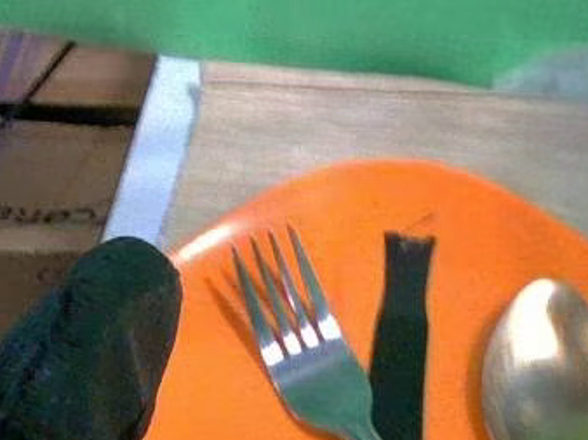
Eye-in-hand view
- depth at pixel [23, 421]: 6.4 centimetres.
- pixel [267, 386] camera depth: 20.7 centimetres.
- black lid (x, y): No black lid in view.
